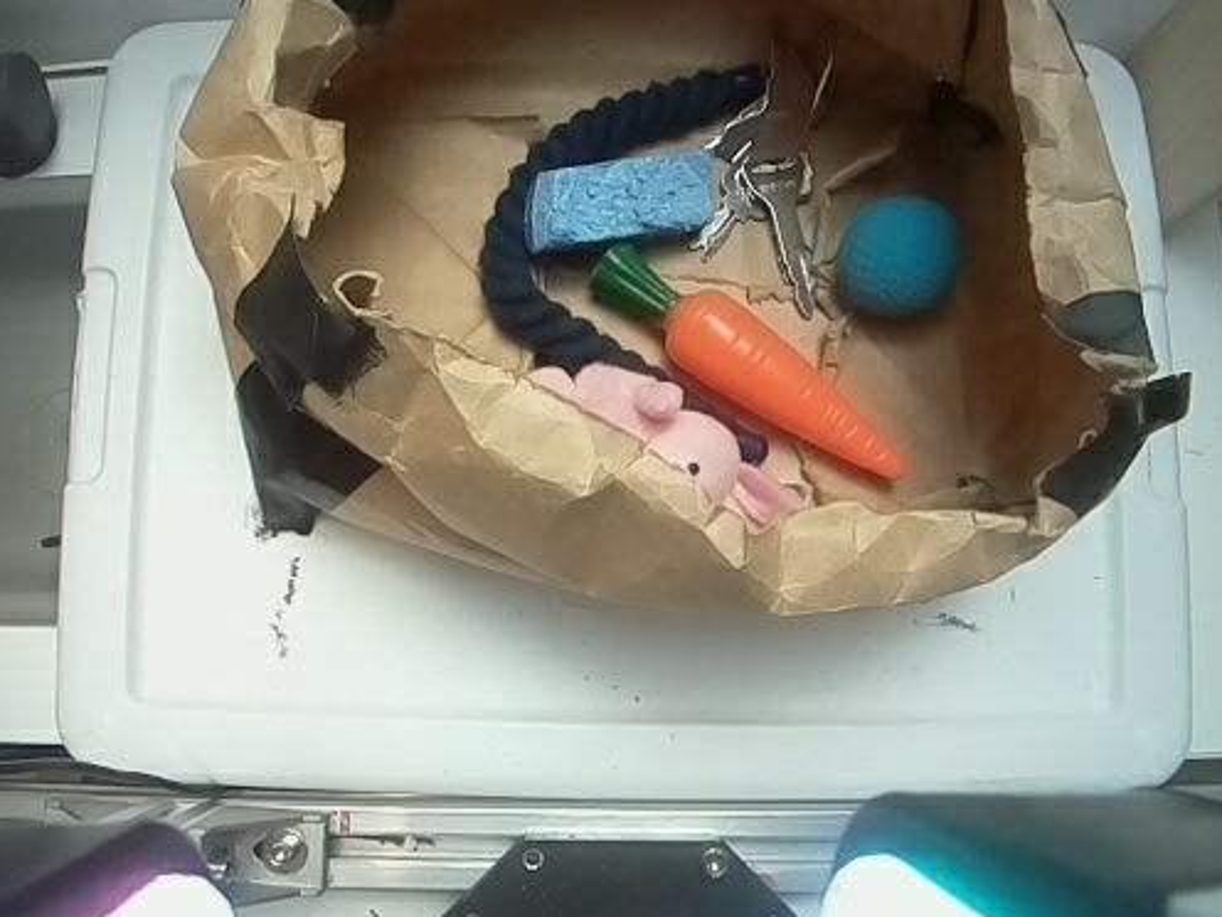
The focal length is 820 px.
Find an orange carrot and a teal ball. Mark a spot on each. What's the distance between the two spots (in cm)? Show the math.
Orange carrot: at (779, 390), depth ≈ 27.4 cm
Teal ball: at (900, 255), depth ≈ 26.5 cm
Offset across the image ≈ 5.9 cm
Depth offset = 27.4 - 26.5 = 0.9 cm
Straight-line distance = √(offset across the image² + depth offset²) = √(5.9² + 0.9²) = 6.0 cm
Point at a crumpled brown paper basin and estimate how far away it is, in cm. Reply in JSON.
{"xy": [493, 452], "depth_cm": 17.8}
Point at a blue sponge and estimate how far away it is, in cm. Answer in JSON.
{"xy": [619, 203], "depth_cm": 27.4}
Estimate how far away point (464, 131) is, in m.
0.30
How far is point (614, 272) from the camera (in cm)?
28.2
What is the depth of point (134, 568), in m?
0.30
